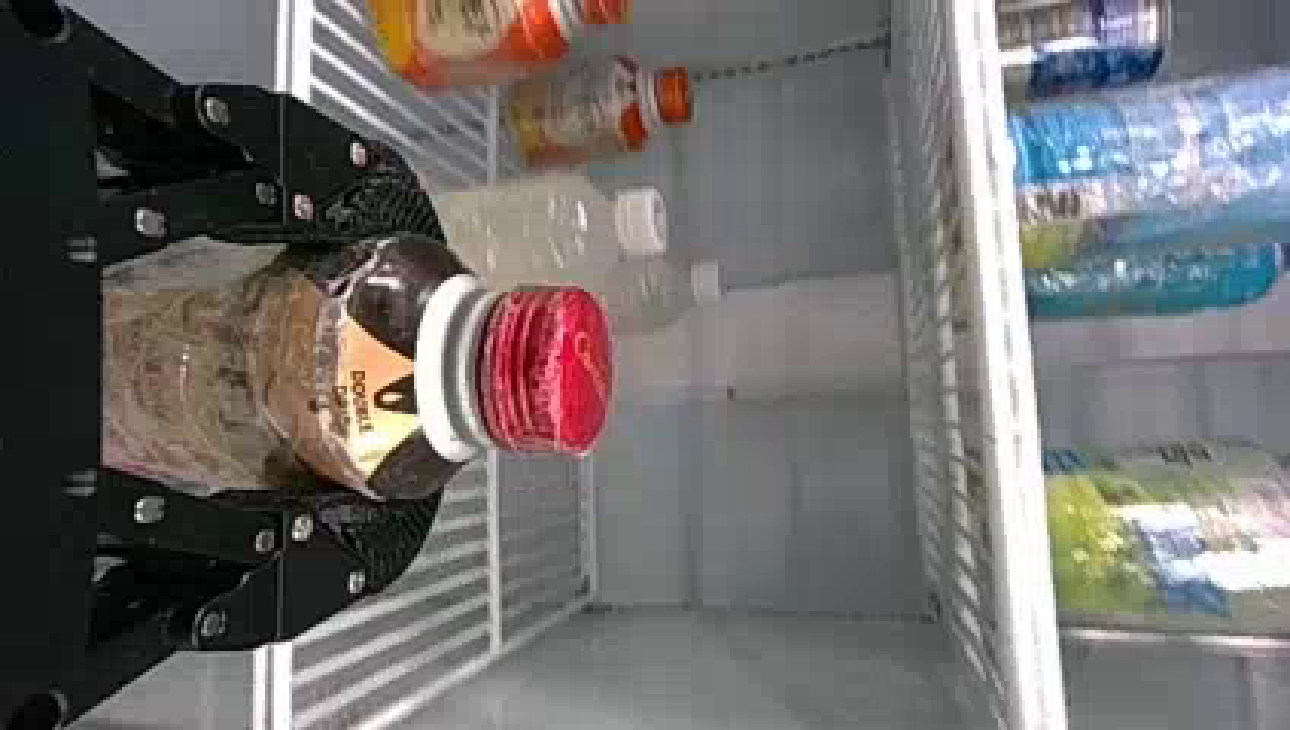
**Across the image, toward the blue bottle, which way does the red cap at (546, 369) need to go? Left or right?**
right

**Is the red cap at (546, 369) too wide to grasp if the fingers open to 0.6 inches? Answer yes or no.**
yes

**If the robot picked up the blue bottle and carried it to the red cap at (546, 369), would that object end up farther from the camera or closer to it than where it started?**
closer

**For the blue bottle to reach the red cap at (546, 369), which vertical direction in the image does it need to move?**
down

